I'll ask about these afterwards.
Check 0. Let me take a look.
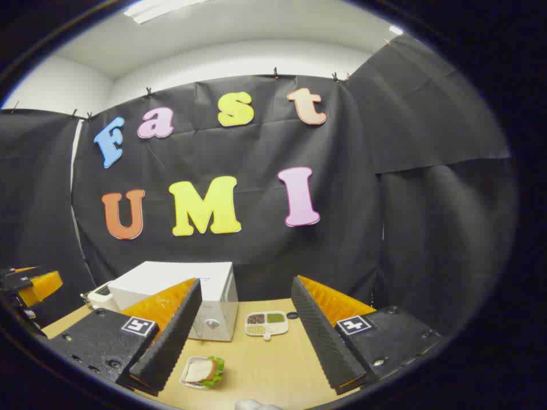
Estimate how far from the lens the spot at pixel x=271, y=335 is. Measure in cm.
Approximately 47.7 cm.
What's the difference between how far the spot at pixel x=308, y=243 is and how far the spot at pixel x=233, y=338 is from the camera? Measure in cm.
Approximately 41.4 cm.
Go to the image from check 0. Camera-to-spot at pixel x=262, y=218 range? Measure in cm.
Approximately 87.3 cm.
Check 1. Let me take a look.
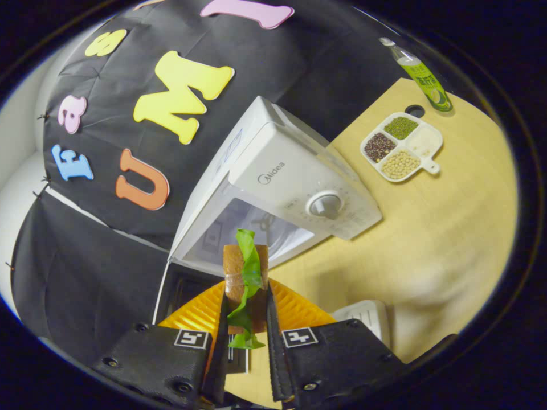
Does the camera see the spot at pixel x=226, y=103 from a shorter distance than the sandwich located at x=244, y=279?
No.
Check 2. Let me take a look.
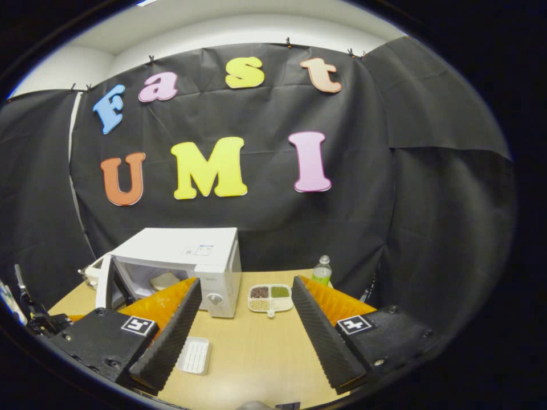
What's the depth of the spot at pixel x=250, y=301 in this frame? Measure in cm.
Approximately 55.7 cm.
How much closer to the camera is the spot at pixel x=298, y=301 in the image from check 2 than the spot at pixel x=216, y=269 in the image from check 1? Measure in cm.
26.0 cm.
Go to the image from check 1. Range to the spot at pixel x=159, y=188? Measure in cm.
Approximately 70.6 cm.
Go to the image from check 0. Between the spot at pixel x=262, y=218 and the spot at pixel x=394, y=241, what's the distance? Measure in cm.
Approximately 68.8 cm.
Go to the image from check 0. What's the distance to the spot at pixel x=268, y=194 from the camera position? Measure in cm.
Approximately 88.1 cm.
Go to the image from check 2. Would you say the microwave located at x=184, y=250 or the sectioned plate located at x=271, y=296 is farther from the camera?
The sectioned plate.
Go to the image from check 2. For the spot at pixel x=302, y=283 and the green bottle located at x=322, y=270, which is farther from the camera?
The green bottle located at x=322, y=270.
